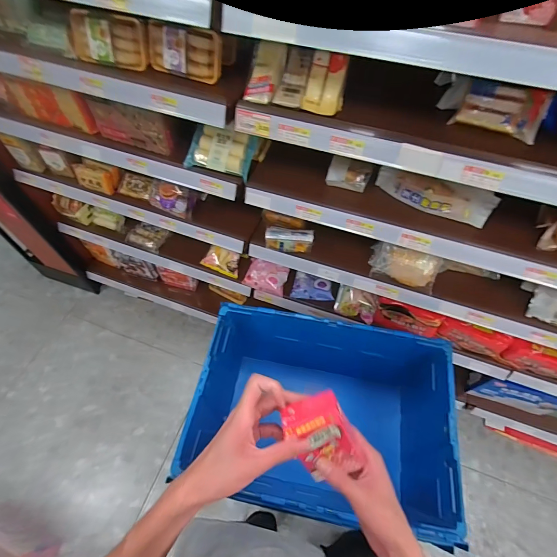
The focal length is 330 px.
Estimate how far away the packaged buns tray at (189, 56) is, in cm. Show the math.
Endpoints: (148, 47), (222, 59)
Physical size ≈ 15.0 cm
Size in the image = √((222 − 148)² + (59 − 47)²) = 75 px
Depth = focal length × physical size / size in the image = 330 × 15.0 / 75 = 66.0 cm
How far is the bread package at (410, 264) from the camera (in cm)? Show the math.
Endpoints: (370, 256), (436, 276)
Physical size ≈ 18.6 cm
Size in the image = √((436 − 370)² + (276 − 256)²) = 69 px
Depth = focal length × physical size / size in the image = 330 × 18.6 / 69 = 89.0 cm
